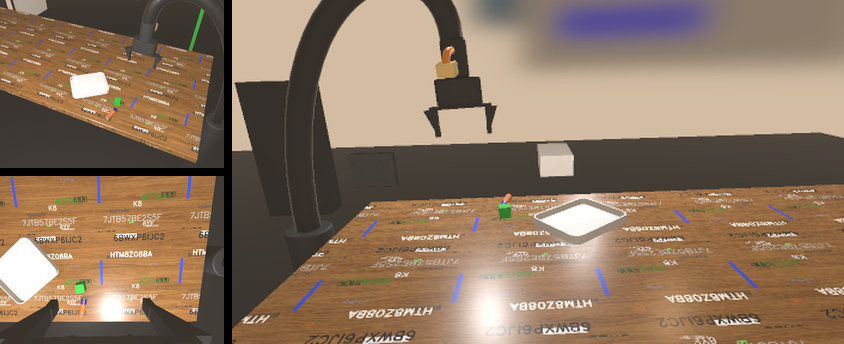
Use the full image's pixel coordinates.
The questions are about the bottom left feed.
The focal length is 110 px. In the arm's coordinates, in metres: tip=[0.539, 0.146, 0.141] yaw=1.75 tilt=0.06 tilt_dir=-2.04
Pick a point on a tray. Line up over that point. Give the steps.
Tray: pixel (23, 270)
Where the gripper would land: (103, 267)
Offset right in the image ~ -0.251 m
Offset up in the image ~ -0.010 m
Image right, in the arm's axes = (cos(yaw), sin(yaw)) = (cos(1.75), sin(1.75)) = (-0.178, 0.984)
Image up, in the arm's axes = (-sin(yaw), cos(yaw)) = (-0.984, -0.178)
Move = offset right * image right + offset up * image up = -0.251 * (-0.178, 0.984) + (-0.010) * (-0.984, -0.178) = (0.055, -0.245) m
Goal = tip + move = (0.539, 0.146) + (0.055, -0.245) = (0.594, -0.099) m
Length of the move = sqrt(0.055**2 + (-0.245)**2) = 0.251 m
Lined up already (within 0.02 m)? 0.251 >= 0.02, so no
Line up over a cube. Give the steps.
Cube: pixel (80, 287)
Where the gripper would land: (103, 267)
Offset right in the image ~ -0.067 m
Offset up in the image ~ -0.055 m
Image right, in the arm's axes = (cos(yaw), sin(yaw)) = (cos(1.75), sin(1.75)) = (-0.178, 0.984)
Image up, in the arm's axes = (-sin(yaw), cos(yaw)) = (-0.984, -0.178)
Move = offset right * image right + offset up * image up = -0.067 * (-0.178, 0.984) + (-0.055) * (-0.984, -0.178) = (0.066, -0.056) m
Goal = tip + move = (0.539, 0.146) + (0.066, -0.056) = (0.605, 0.090) m
Length of the move = sqrt(0.066**2 + (-0.056)**2) = 0.087 m
Lined up already (within 0.02 m)? 0.087 >= 0.02, so no
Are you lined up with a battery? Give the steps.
Battery: pixel (82, 307)
Where the gripper would land: (103, 267)
Offset right in the image ~ -0.064 m
Offset up in the image ~ -0.126 m
Image right, in the arm's axes = (cos(yaw), sin(yaw)) = (cos(1.75), sin(1.75)) = (-0.178, 0.984)
Image up, in the arm's axes = (-sin(yaw), cos(yaw)) = (-0.984, -0.178)
Move = offset right * image right + offset up * image up = -0.064 * (-0.178, 0.984) + (-0.126) * (-0.984, -0.178) = (0.135, -0.041) m
Goal = tip + move = (0.539, 0.146) + (0.135, -0.041) = (0.674, 0.105) m
Length of the move = sqrt(0.135**2 + (-0.041)**2) = 0.141 m
Lined up (within 0.02 m)? 0.141 >= 0.02, so no
